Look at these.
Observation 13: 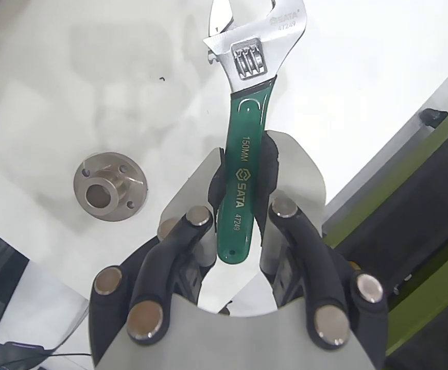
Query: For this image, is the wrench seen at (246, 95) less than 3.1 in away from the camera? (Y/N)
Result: N.
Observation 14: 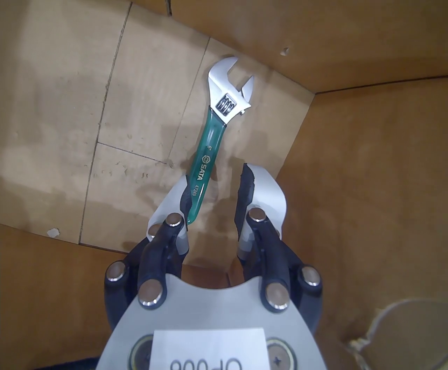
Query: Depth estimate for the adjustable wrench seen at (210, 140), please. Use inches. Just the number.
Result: 5.9
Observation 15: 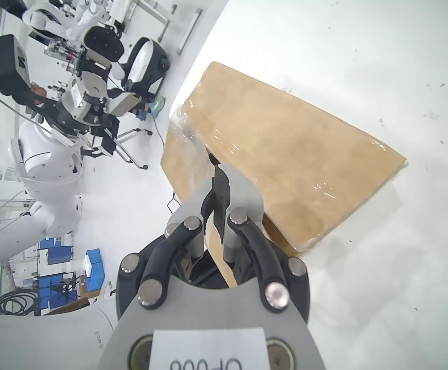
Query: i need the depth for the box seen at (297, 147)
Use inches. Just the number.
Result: 7.0
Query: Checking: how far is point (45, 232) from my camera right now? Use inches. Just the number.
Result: 17.9
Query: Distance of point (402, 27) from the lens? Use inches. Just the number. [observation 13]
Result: 6.2
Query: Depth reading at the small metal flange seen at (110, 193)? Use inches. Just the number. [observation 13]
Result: 7.4
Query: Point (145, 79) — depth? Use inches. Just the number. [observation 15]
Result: 72.1
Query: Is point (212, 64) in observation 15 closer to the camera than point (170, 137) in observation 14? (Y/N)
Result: N.
